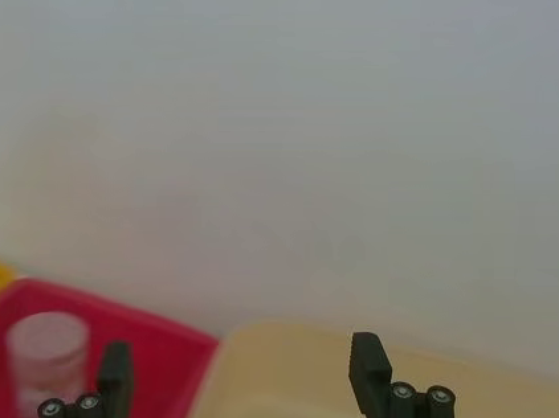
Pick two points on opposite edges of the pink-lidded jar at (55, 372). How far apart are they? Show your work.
Physical span ≈ 4.7 cm
Edge pixels: (12, 372), (85, 372)
Span in pixels = 85 - 12 = 73 px
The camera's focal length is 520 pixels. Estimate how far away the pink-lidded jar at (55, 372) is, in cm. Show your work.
Distance from the camera = focal length × physical span / span in pixels = 520 × 4.7 / 73 = 33.5 cm
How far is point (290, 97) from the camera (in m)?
0.38
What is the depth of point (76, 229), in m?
0.50
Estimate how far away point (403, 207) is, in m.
0.39
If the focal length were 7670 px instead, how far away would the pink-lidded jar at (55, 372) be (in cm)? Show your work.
Distance from the camera = focal length × physical span / span in pixels = 7670 × 4.7 / 73 = 493.8 cm
